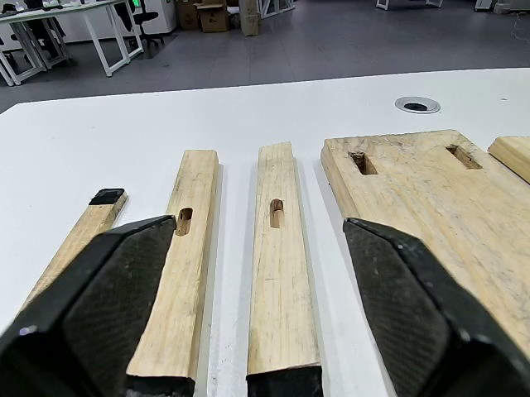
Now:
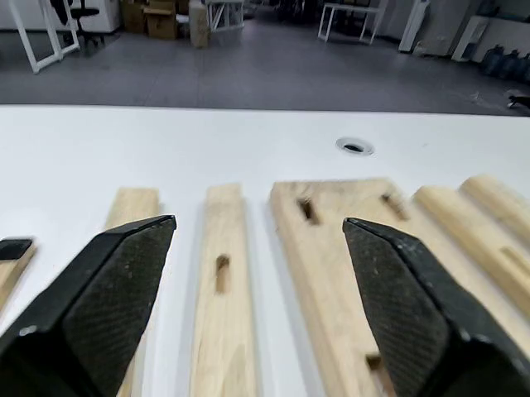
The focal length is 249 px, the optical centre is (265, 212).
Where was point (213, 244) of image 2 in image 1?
[266, 192]
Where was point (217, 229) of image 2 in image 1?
[271, 179]
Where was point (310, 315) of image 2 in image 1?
hidden
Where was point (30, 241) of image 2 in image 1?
[122, 190]
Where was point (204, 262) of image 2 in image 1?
[259, 205]
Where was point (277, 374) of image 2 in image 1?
[328, 299]
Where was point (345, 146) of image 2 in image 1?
[406, 106]
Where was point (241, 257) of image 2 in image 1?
[293, 201]
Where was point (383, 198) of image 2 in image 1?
[449, 149]
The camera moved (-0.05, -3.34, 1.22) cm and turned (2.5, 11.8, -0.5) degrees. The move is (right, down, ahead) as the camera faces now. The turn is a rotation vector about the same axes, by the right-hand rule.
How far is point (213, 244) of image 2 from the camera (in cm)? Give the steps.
In image 1: (266, 192)
Lens distortion: small
Without the rotation = (266, 192) rotated by (-2.5, -11.8, 0.5) degrees = (214, 202)
Parallax in y = 202 - 244 = -42 px
Pixels from centre = 202 - 212 = -10 px
Depth = (focal length * move down - pixels from centre * move ahead) / parallax = (249 * (-3.34) - (-10) * 1.22) / (-42) = (-831.66 - (-12.2)) / (-42) = -819.46 / (-42) = 19.5 cm
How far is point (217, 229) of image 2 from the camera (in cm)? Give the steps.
In image 1: (271, 179)
Lens distortion: small
Without the rotation = (271, 179) rotated by (-2.5, -11.8, 0.5) degrees = (220, 189)
Parallax in y = 189 - 229 = -40 px
Pixels from centre = 189 - 212 = -23 px
Depth = (focal length * move down - pixels from centre * move ahead) / parallax = (249 * (-3.34) - (-23) * 1.22) / (-40) = (-831.66 - (-28.06)) / (-40) = -803.6 / (-40) = 20.1 cm
